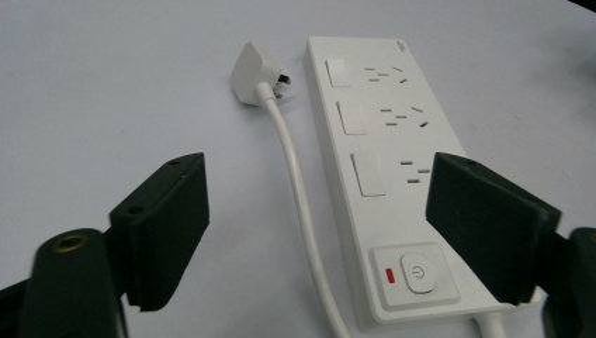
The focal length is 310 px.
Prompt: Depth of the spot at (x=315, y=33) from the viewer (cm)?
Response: 29.1 centimetres

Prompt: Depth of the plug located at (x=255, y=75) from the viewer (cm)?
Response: 20.8 centimetres

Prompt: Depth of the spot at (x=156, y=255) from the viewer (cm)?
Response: 7.0 centimetres

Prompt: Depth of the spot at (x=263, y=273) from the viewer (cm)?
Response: 16.2 centimetres

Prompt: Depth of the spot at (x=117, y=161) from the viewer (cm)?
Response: 19.2 centimetres

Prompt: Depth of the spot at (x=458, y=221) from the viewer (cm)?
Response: 9.0 centimetres

